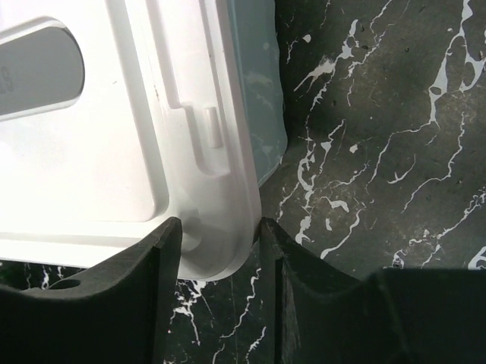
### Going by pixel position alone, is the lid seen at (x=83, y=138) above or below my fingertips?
above

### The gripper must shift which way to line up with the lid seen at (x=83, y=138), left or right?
left

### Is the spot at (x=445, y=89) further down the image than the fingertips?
no

